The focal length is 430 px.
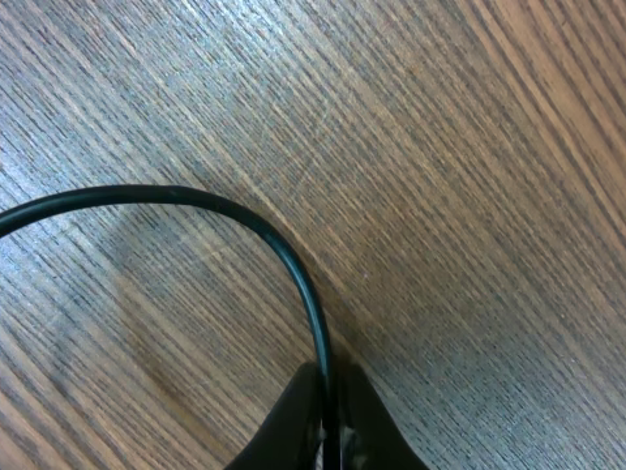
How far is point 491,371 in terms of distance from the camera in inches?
3.82

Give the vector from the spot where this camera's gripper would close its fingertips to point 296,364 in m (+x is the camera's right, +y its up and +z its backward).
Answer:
(-0.008, 0.004, -0.003)

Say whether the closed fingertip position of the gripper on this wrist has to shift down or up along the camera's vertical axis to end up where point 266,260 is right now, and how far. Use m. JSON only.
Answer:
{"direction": "up", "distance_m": 0.028}

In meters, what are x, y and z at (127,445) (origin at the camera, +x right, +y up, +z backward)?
(-0.044, -0.050, -0.103)

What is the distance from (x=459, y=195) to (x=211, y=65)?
0.195ft

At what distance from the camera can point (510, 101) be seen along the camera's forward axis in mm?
88

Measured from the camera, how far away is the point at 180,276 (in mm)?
96

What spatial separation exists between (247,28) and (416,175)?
0.047m

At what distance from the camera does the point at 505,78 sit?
0.088 m

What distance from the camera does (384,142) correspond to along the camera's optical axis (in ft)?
0.297

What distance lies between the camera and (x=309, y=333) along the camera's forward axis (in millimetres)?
97

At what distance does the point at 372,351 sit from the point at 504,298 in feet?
0.107

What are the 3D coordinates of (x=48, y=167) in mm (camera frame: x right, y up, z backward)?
(-57, 14, -94)

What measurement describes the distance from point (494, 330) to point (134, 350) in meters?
0.083

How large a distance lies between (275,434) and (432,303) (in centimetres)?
4.8

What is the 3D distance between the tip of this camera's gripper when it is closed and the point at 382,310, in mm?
21

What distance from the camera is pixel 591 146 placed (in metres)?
0.089

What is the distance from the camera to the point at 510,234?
9.2 cm

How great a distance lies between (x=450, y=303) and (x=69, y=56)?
98mm

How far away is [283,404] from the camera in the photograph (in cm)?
7.2

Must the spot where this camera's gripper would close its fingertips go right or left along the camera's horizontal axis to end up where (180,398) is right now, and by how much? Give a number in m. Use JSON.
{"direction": "left", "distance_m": 0.035}

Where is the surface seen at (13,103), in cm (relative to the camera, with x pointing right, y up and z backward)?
(-6.3, 2.8, -9.2)
